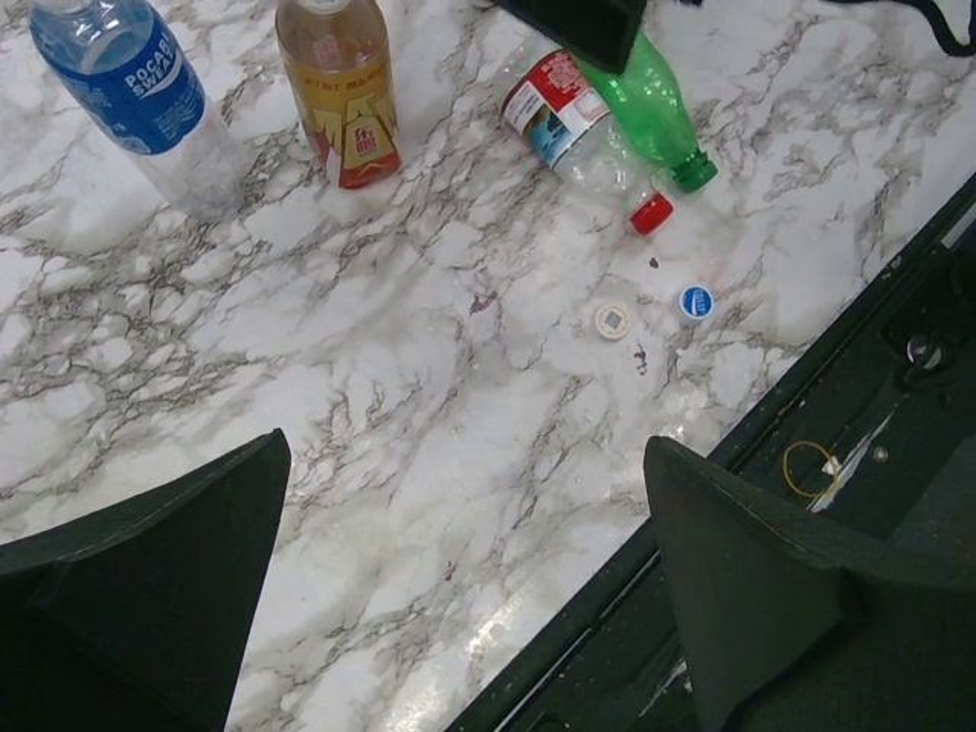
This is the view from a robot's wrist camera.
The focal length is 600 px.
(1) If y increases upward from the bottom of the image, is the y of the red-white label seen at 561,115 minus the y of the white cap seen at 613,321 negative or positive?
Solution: positive
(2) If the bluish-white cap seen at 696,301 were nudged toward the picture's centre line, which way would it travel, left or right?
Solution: left
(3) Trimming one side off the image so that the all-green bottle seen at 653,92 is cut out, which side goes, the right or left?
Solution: right
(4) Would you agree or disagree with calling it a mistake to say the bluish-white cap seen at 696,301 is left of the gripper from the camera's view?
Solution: agree
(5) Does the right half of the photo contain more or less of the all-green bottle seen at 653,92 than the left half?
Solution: more
